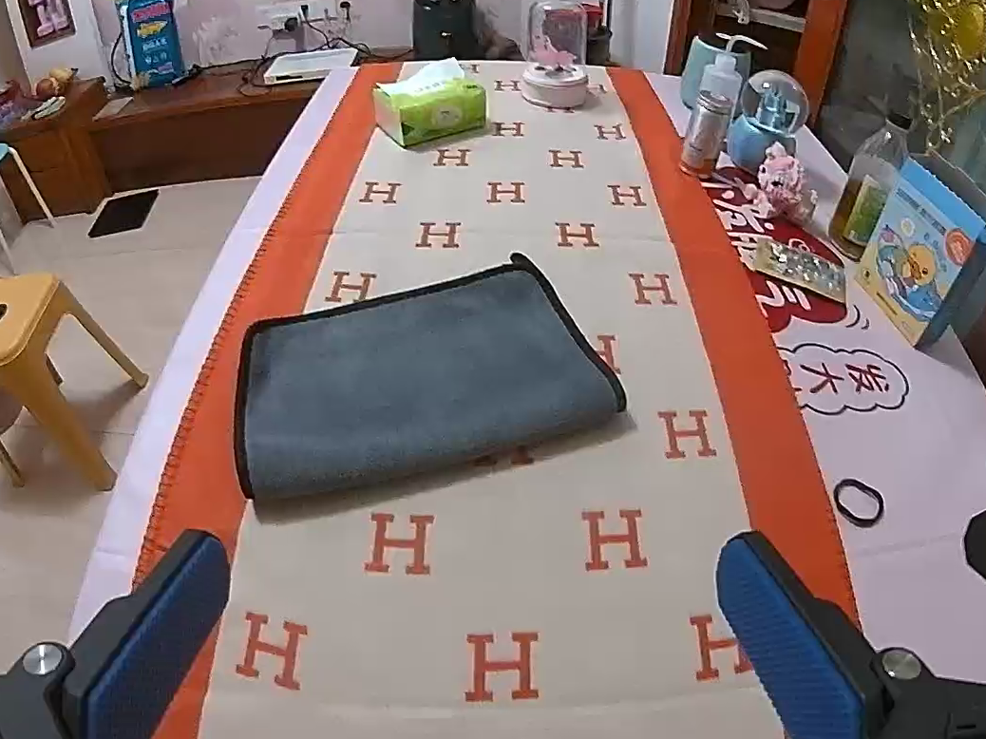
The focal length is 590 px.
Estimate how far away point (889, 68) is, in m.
0.646
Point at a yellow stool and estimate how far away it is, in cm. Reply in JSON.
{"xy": [15, 350], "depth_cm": 94.6}
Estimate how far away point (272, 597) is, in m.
0.362
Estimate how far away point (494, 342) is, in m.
0.496
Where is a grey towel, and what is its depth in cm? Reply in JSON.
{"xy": [419, 379], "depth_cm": 47.2}
